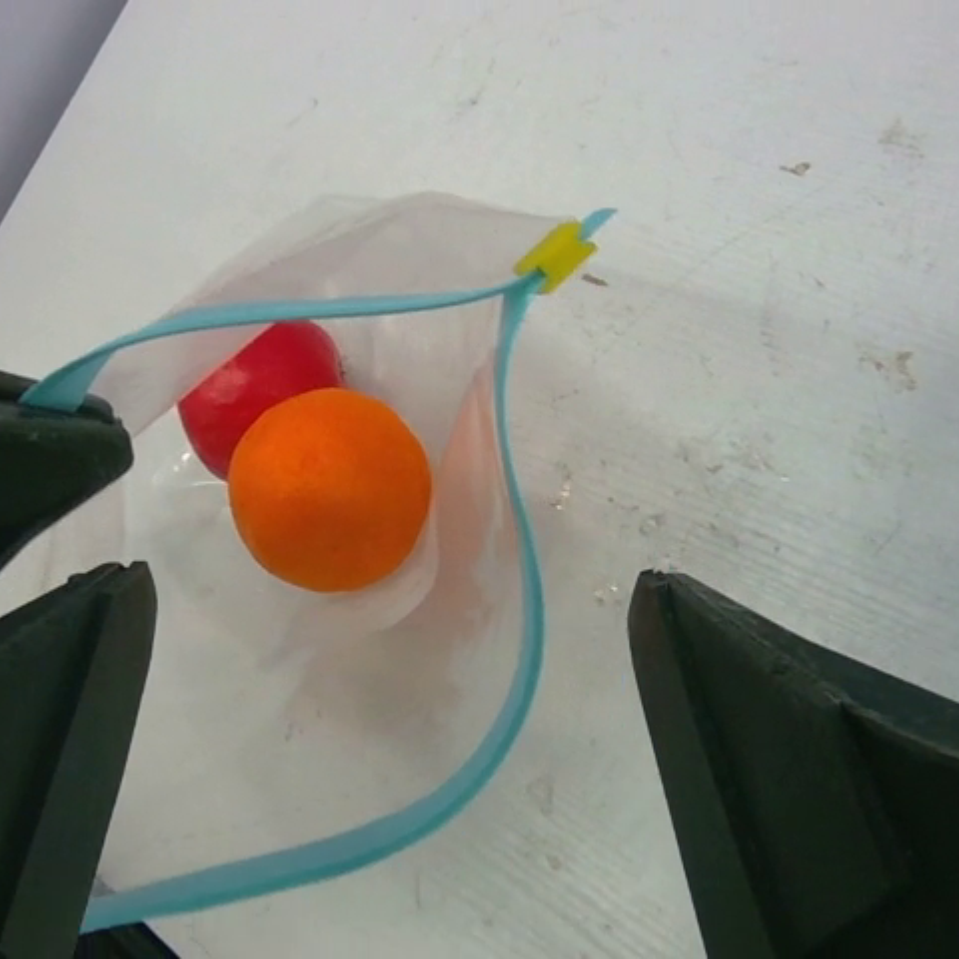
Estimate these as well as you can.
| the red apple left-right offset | Left 4.5 centimetres |
